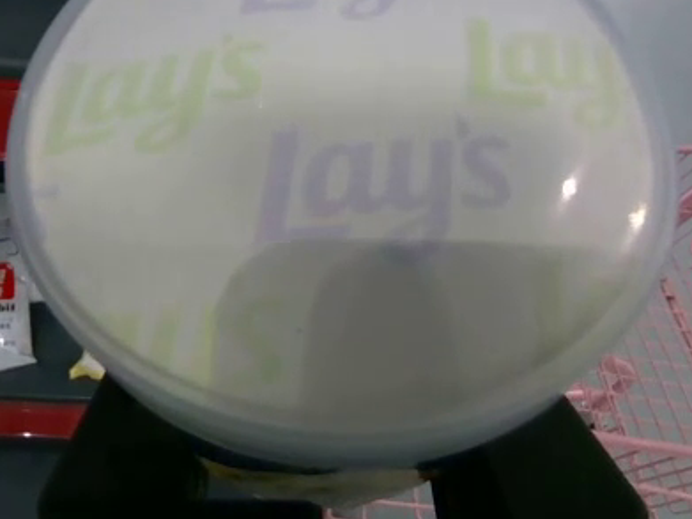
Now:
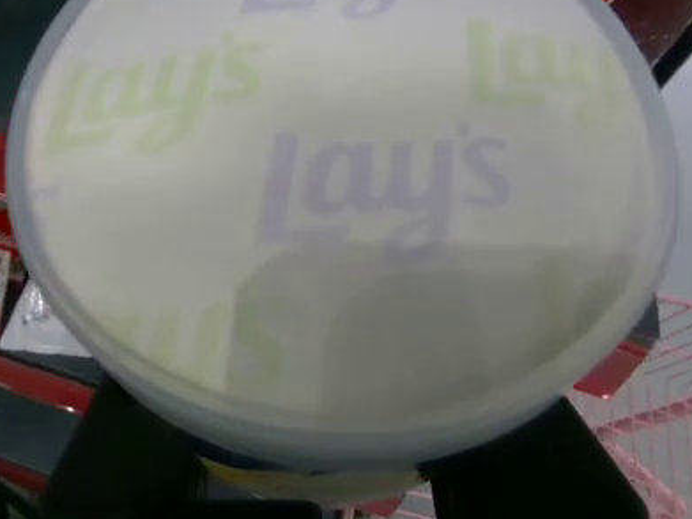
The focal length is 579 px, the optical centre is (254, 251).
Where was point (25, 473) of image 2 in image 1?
out of view
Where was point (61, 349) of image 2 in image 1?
out of view
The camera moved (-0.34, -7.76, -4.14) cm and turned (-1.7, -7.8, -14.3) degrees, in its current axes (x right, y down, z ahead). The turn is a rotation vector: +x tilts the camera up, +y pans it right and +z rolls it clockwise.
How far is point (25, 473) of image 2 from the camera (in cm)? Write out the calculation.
Match in image 1: out of view, so can't triangulate
Depth by eye ≈ 100.9 cm
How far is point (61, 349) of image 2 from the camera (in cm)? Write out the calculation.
Match in image 1: out of view, so can't triangulate
Depth by eye ≈ 69.6 cm
